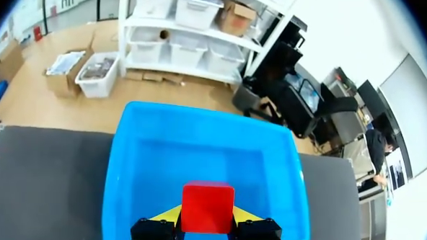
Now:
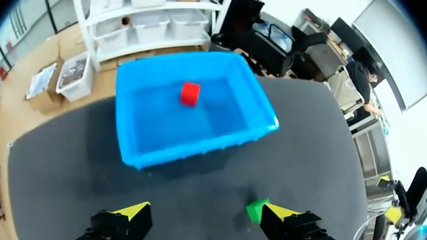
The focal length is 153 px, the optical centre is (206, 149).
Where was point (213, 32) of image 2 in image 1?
[246, 74]
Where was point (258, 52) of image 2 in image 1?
[286, 107]
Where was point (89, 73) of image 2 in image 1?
[112, 75]
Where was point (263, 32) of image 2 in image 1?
[294, 86]
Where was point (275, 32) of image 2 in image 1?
[305, 87]
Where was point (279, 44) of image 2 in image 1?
[307, 101]
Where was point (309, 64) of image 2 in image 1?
[329, 125]
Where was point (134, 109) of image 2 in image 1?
[135, 167]
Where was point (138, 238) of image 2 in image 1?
on the gripper
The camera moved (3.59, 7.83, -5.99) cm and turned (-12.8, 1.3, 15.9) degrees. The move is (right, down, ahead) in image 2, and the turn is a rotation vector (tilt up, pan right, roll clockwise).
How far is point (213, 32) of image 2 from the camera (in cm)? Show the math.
In image 1: (246, 74)
Lens distortion: too large to triangulate
Depth by eye ≈ 111.2 cm
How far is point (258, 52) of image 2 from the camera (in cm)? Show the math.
In image 1: (286, 107)
Lens distortion: too large to triangulate
Depth by eye ≈ 86.6 cm
